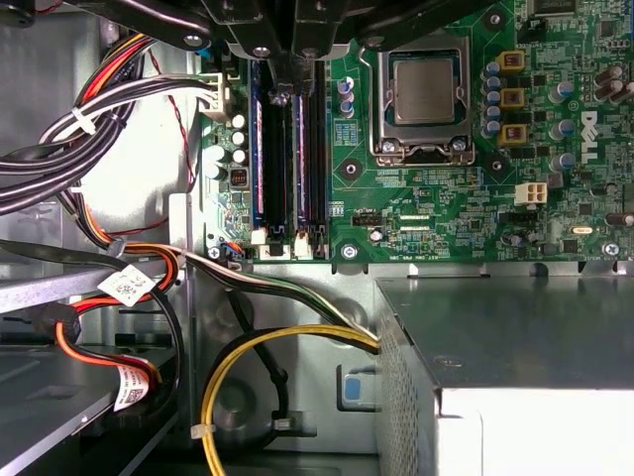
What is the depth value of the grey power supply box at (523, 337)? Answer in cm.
about 9.4 cm
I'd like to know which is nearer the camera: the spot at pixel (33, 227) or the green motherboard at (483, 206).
the spot at pixel (33, 227)
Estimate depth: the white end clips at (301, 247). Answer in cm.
about 19.8 cm
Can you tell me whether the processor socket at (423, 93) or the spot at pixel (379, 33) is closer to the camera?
the spot at pixel (379, 33)
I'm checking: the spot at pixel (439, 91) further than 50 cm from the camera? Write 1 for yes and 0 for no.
0
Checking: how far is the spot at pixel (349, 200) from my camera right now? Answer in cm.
about 20.7 cm
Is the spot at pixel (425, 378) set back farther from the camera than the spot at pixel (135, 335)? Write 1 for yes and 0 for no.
0
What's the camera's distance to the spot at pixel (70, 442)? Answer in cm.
about 13.4 cm
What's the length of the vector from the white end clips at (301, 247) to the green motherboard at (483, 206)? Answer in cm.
about 9.6 cm
